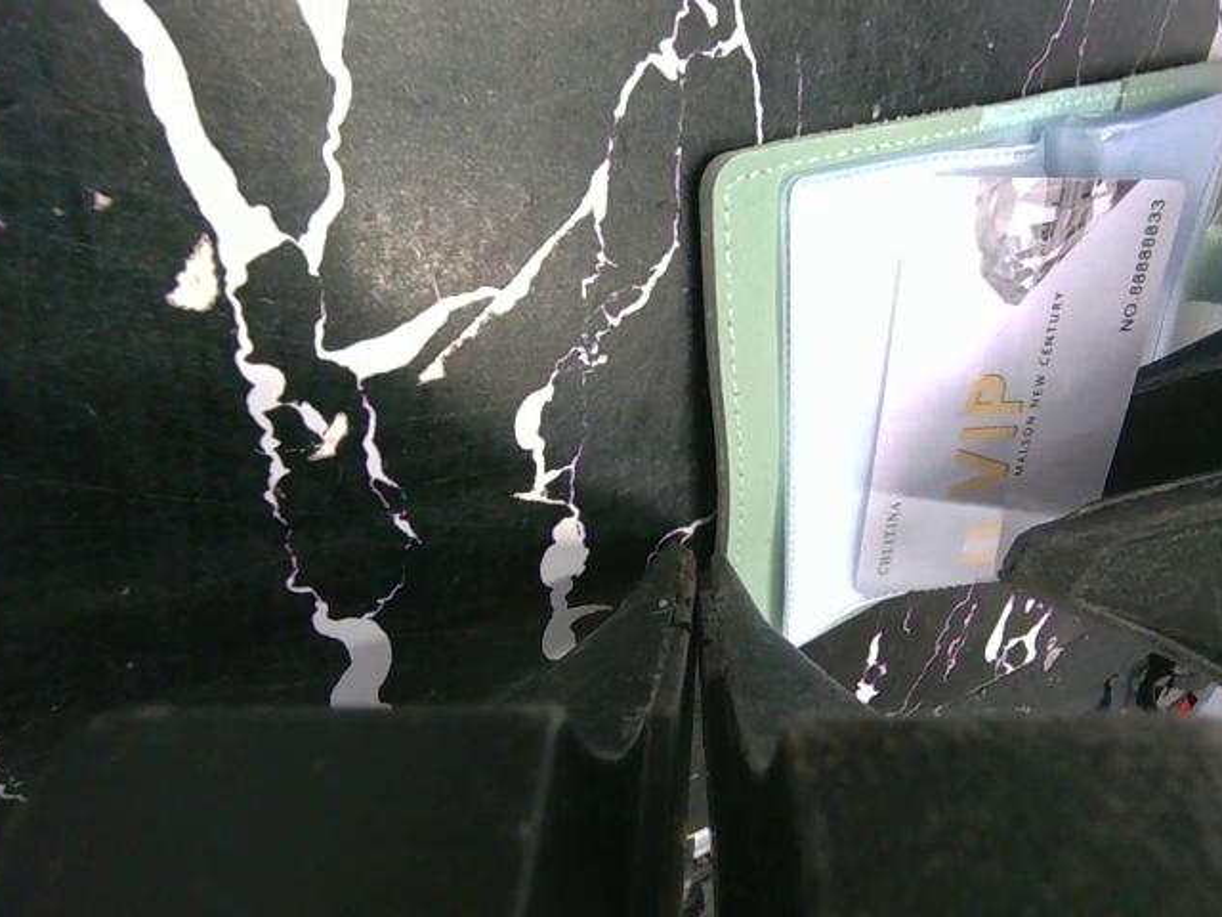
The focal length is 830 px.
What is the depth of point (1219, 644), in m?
0.148
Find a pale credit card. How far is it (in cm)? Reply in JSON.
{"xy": [1033, 258], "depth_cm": 15.2}
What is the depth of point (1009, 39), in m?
0.144
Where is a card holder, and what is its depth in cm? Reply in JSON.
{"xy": [1140, 125], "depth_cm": 16.2}
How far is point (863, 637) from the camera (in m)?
0.206
